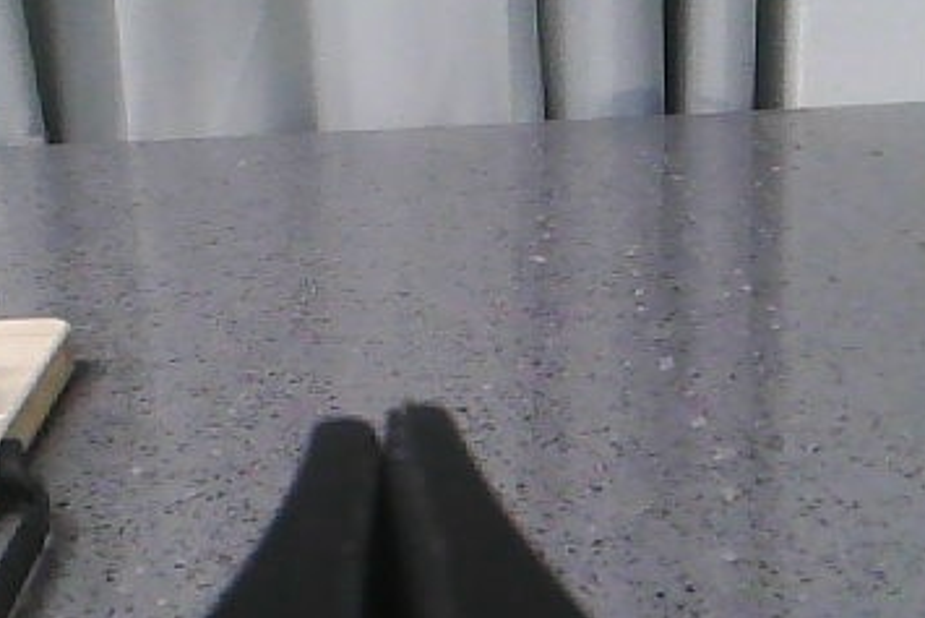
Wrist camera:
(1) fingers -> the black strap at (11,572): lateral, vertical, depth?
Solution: 9.0 cm to the left, 13.0 cm down and 15.6 cm forward
